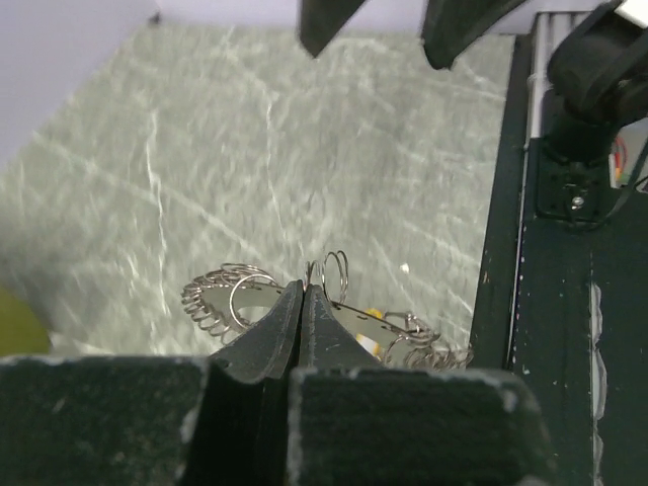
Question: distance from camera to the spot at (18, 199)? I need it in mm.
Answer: Depth: 562 mm.

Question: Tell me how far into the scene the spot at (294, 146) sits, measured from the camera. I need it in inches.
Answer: Approximately 21.0 in.

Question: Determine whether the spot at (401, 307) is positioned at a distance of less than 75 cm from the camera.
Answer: Yes

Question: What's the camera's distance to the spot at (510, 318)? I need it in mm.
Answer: Approximately 369 mm.

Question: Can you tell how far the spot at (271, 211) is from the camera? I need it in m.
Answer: I'd estimate 0.479 m.

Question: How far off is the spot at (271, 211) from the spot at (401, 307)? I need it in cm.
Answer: That's roughly 19.4 cm.

